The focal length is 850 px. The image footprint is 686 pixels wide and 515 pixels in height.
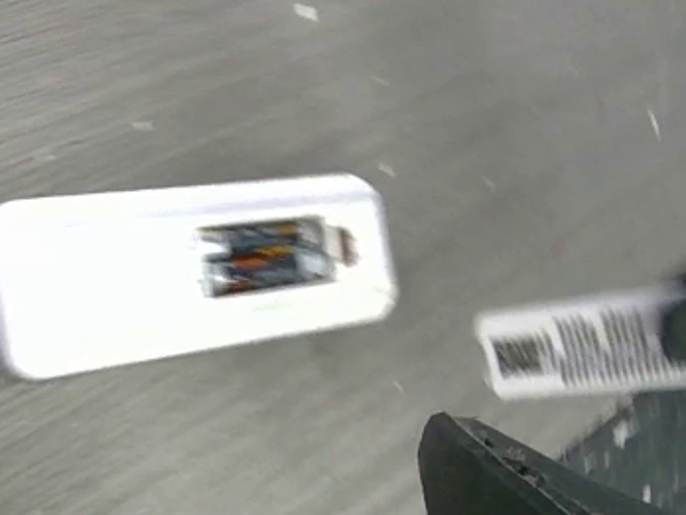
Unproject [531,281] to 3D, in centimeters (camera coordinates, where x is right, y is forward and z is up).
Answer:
(7.2, 35.1, -1.0)

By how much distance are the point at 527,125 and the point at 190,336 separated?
187 mm

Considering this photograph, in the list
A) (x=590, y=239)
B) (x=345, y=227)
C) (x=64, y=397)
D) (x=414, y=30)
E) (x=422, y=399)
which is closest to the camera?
(x=64, y=397)

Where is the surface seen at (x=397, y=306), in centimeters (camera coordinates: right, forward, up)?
(1.8, 30.9, -1.8)

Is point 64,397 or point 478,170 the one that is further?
point 478,170

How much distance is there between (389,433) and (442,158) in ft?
0.348

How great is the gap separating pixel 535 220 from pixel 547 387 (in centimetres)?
14.5

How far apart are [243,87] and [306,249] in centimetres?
6.2

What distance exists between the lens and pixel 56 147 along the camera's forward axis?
24.4 centimetres

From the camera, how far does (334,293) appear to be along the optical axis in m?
0.269

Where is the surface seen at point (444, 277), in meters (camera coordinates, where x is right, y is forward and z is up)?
(0.036, 0.325, -0.008)

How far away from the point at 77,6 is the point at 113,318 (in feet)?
0.328

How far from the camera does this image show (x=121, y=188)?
0.254m

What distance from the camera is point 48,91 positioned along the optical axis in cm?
24.6

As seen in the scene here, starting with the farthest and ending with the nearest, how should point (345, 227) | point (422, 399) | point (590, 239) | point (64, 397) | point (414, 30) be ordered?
1. point (590, 239)
2. point (414, 30)
3. point (422, 399)
4. point (345, 227)
5. point (64, 397)

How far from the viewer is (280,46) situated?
11.80 inches

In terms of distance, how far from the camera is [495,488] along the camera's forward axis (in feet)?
0.396

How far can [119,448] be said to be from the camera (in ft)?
0.781

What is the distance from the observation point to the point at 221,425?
25.9 cm

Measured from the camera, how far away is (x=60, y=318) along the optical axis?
217 mm

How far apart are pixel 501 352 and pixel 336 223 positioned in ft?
0.240

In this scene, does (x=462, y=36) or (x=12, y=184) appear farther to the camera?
(x=462, y=36)

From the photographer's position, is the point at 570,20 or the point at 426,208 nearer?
the point at 426,208
